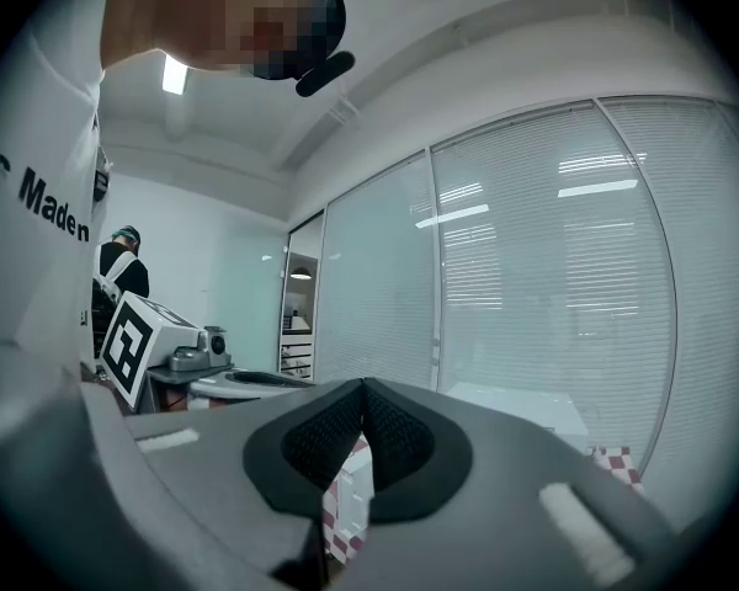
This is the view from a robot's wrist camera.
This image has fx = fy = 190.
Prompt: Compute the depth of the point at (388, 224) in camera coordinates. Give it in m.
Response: I'd say 1.289 metres.

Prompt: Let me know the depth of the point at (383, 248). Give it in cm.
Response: Close to 129.4 centimetres.

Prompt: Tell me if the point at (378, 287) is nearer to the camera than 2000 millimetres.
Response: yes

